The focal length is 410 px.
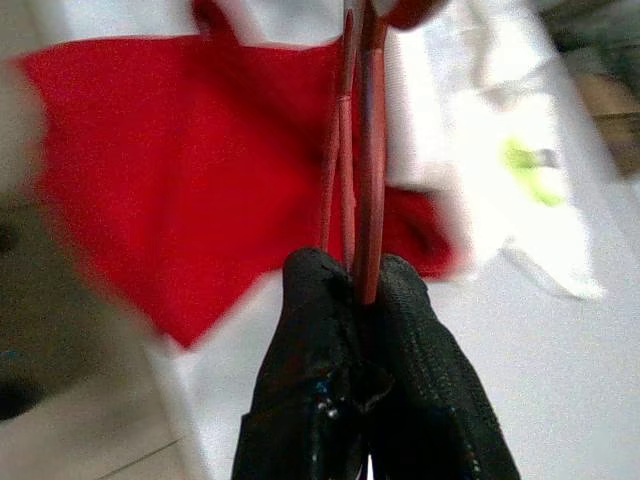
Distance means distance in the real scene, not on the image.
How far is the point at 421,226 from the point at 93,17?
256 mm

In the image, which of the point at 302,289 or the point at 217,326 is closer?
the point at 302,289

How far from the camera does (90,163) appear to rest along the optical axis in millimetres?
223

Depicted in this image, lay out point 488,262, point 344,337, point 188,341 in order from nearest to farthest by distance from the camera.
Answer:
point 344,337 < point 188,341 < point 488,262

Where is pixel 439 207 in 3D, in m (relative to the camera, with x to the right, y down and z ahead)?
(0.081, -0.019, 0.273)

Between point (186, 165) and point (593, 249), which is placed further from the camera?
point (593, 249)

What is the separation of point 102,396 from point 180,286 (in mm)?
768

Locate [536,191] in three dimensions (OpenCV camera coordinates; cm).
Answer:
(24.8, -5.0, 46.0)

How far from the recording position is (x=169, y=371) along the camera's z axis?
21.1cm

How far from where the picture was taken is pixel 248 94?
0.880 feet

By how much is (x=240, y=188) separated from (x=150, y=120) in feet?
0.215

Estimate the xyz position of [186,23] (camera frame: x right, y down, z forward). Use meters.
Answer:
(-0.097, -0.156, 0.300)

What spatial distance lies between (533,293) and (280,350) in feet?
1.334

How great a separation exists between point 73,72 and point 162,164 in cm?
6.9

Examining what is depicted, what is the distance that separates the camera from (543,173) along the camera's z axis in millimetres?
488

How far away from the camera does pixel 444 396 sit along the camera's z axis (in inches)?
2.24

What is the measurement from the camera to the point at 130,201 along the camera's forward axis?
0.735 feet

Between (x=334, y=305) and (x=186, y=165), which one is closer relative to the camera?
(x=334, y=305)

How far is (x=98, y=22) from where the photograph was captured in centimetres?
26.7

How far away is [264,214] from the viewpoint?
25.6 centimetres

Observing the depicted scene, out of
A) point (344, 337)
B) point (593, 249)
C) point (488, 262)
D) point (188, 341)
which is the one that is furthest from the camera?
point (593, 249)

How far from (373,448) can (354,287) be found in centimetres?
2.7

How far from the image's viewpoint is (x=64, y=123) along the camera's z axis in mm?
222
